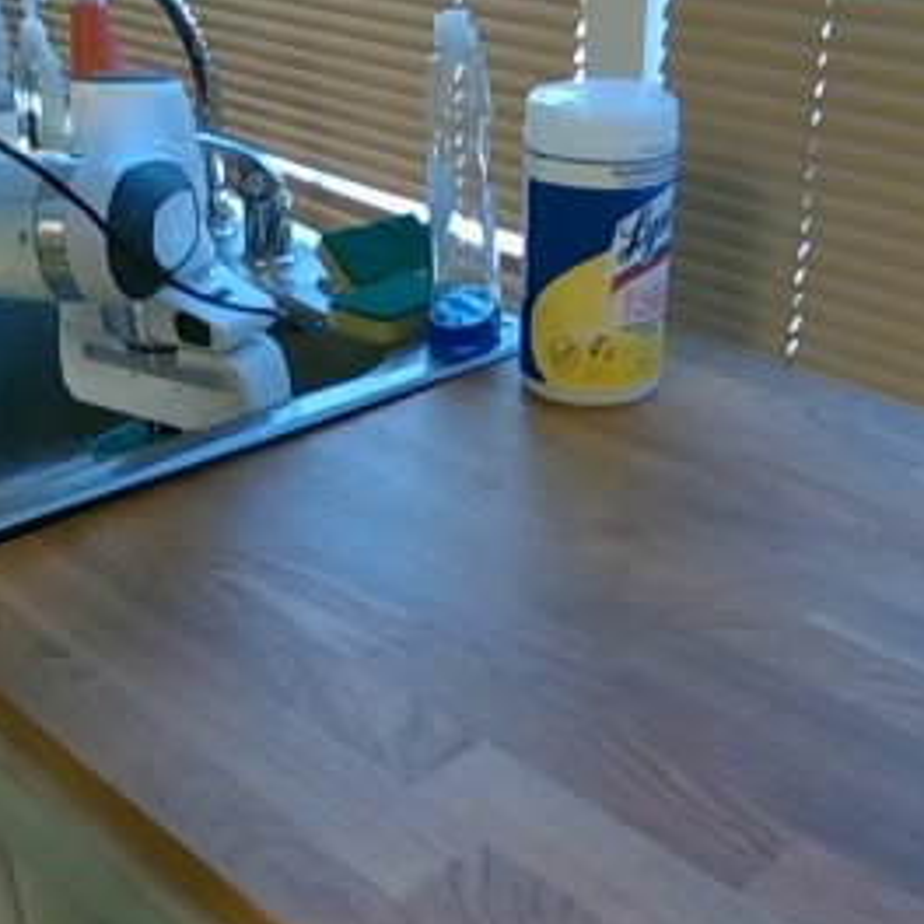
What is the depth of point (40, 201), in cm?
83.6
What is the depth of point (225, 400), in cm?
99.0
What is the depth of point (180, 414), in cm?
102.3
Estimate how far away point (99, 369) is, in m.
1.05
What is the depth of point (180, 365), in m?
1.00
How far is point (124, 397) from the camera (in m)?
1.05
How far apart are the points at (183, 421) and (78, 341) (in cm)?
10.6
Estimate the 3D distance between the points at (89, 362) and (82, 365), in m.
0.01
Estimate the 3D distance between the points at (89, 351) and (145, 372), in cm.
5.8
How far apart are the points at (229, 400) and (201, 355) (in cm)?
3.9
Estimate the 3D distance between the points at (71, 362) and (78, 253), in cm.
23.2
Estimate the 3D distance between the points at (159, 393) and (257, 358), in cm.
10.2
